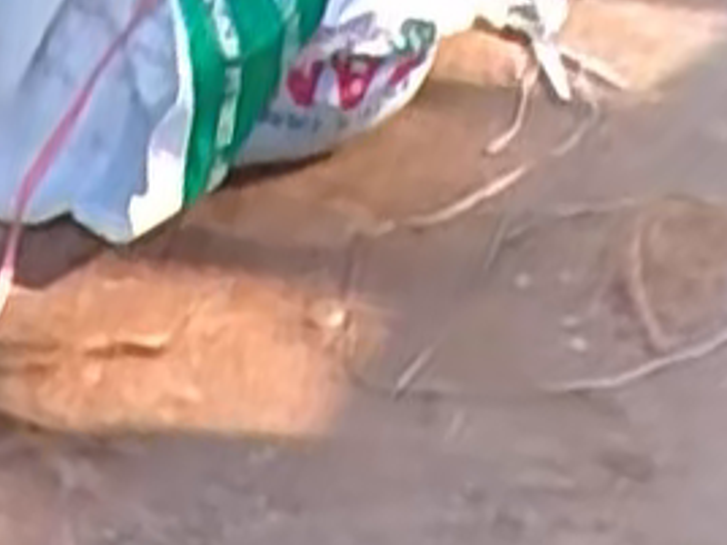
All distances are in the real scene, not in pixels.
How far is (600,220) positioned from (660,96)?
0.126 metres

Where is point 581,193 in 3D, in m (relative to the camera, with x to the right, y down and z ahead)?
(0.130, -0.047, 1.110)

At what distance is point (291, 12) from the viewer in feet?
3.027

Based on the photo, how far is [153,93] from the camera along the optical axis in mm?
965

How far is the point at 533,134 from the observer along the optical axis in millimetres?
1149

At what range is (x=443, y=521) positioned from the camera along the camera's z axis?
2.927 feet

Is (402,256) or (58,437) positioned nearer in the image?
(58,437)

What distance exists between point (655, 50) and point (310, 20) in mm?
377

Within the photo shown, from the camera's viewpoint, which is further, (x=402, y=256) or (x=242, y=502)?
(x=402, y=256)

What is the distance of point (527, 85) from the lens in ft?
3.864

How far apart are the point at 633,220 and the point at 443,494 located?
257mm

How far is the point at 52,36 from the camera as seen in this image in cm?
103.8

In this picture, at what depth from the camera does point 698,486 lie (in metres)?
0.941

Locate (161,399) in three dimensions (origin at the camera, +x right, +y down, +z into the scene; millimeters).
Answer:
(-102, 65, 922)

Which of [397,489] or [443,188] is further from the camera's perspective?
[443,188]

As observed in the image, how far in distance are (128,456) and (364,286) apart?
18.7cm

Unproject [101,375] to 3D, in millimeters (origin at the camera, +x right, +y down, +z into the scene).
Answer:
(-132, 52, 919)

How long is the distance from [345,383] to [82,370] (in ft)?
0.454

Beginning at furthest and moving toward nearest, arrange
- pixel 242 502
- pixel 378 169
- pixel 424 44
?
pixel 378 169 → pixel 424 44 → pixel 242 502

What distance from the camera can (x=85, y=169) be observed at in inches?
39.23

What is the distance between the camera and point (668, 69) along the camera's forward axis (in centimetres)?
120.4

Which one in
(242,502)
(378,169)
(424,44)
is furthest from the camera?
(378,169)

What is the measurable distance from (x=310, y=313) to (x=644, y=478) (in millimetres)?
192
